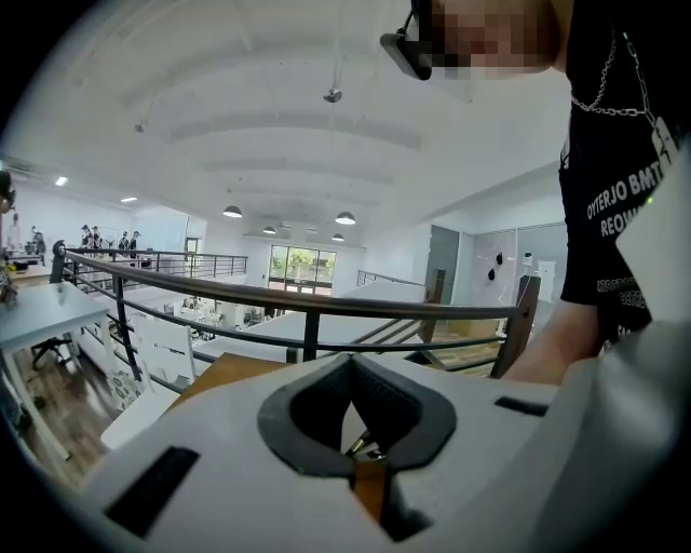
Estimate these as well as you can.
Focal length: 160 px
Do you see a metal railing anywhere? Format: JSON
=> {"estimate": true}
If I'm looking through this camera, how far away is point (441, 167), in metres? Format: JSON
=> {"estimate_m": 2.19}
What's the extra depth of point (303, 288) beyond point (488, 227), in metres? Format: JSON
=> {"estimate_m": 4.04}
